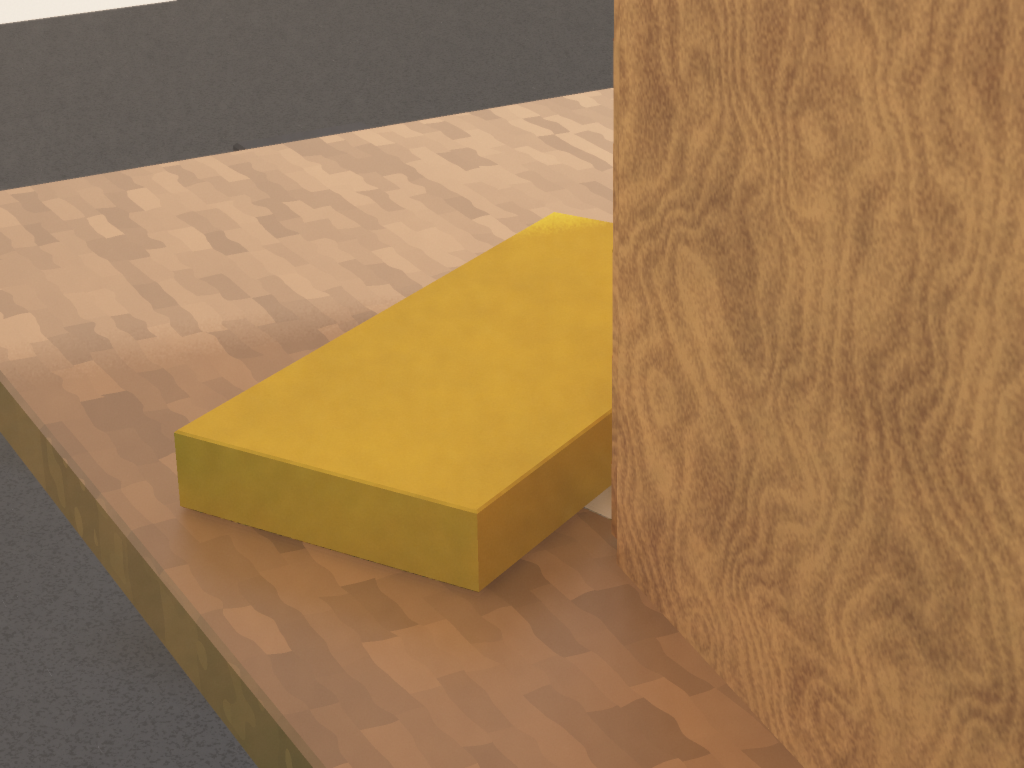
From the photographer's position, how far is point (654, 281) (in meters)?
0.622

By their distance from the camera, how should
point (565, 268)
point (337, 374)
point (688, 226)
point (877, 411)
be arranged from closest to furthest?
point (877, 411)
point (688, 226)
point (337, 374)
point (565, 268)

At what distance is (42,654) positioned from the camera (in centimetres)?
245.2

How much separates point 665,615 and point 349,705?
0.104 m

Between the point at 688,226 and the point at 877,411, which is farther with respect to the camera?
the point at 688,226

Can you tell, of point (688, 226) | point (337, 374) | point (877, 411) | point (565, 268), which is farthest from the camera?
point (565, 268)

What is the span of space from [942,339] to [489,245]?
49.2cm

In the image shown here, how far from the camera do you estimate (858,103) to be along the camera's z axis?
0.496 meters

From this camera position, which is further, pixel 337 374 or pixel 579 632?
pixel 337 374

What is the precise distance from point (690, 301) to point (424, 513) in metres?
0.120

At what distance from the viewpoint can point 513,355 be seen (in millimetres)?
767

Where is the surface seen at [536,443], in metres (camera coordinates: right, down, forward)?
(0.008, 0.019, 0.700)

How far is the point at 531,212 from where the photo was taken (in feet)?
3.264

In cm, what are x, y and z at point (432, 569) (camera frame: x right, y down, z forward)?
(-2.5, 5.8, 67.5)

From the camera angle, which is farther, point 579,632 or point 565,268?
point 565,268

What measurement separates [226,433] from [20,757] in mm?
1650

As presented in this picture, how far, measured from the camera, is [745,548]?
59.3cm

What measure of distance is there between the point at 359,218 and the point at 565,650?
0.395 metres

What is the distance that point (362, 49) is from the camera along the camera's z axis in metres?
4.835

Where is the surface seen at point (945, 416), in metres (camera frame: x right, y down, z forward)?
(0.097, 0.007, 0.482)

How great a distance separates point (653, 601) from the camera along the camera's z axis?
662 millimetres

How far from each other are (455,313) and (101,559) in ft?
0.524

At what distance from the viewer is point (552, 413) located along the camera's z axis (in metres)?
0.721
